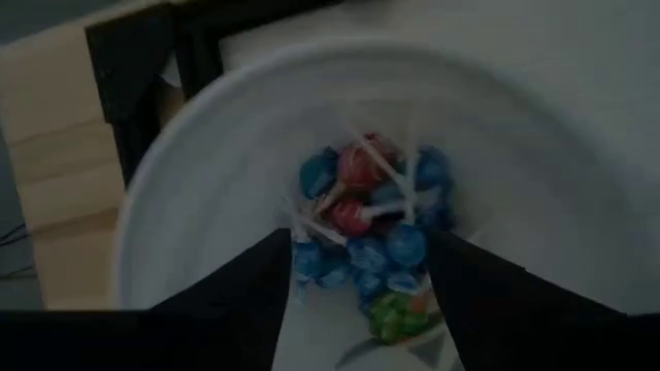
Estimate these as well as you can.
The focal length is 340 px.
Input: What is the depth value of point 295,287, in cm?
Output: 20.5 centimeters
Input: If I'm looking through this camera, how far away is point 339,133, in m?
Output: 0.196 meters
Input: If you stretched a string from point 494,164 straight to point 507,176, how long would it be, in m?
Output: 0.010 meters
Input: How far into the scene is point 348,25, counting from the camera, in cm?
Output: 19.2 centimeters
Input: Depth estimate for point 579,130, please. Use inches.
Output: 6.9 inches
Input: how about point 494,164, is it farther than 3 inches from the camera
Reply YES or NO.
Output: YES
